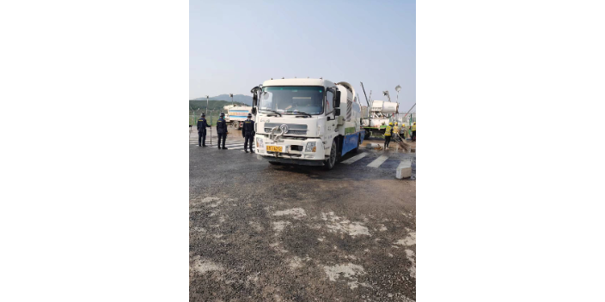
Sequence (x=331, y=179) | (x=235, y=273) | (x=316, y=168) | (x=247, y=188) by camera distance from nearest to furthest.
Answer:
1. (x=235, y=273)
2. (x=247, y=188)
3. (x=331, y=179)
4. (x=316, y=168)

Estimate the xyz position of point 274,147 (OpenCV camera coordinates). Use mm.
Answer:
(-747, -80, 7570)

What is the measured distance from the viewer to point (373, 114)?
21453 millimetres

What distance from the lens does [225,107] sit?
3153cm

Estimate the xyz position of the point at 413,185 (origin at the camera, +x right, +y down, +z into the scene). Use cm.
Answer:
(269, 84, 684)

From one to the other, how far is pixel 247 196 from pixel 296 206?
107 cm

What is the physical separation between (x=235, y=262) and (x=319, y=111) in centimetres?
515

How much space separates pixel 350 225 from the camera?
4137 mm

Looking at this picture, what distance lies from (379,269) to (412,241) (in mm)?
945

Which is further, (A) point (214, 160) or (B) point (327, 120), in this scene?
(A) point (214, 160)

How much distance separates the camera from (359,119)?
12234 millimetres

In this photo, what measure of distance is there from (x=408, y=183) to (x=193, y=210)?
5058 mm

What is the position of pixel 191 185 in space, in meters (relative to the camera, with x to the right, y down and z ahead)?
(-2.42, 0.76, 6.16)

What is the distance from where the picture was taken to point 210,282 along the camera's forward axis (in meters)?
2.65

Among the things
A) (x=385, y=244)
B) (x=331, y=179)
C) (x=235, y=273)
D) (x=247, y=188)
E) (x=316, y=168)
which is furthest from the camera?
(x=316, y=168)

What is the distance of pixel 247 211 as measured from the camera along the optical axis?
4617 mm

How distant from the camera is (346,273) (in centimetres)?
285

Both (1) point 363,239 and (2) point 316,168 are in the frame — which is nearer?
(1) point 363,239

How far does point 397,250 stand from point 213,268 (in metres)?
2.09

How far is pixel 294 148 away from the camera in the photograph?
749 cm

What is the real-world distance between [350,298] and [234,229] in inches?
77.9

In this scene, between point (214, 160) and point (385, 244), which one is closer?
point (385, 244)

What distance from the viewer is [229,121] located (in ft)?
99.7
